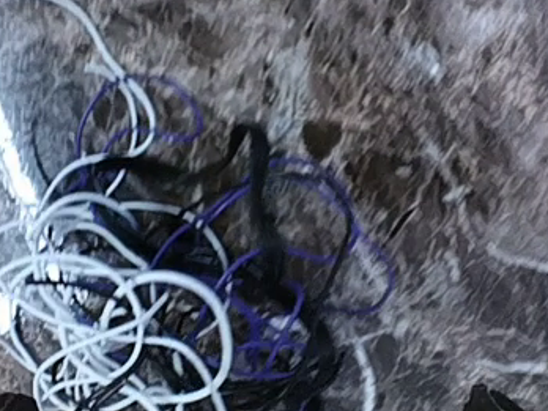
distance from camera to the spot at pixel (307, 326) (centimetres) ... 22
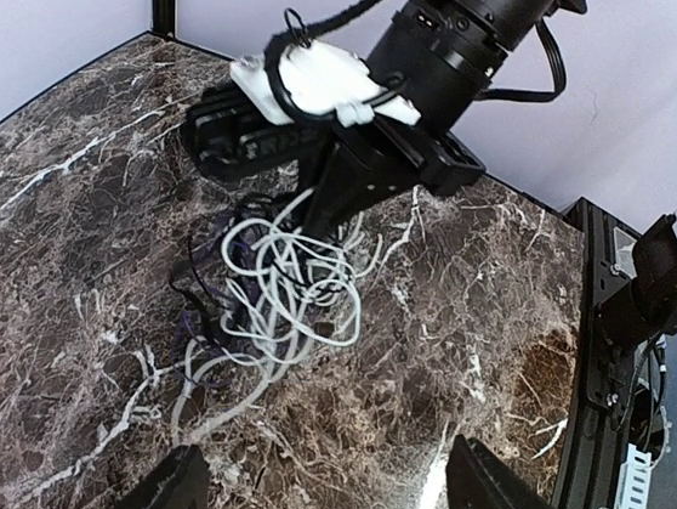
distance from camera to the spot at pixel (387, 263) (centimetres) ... 38
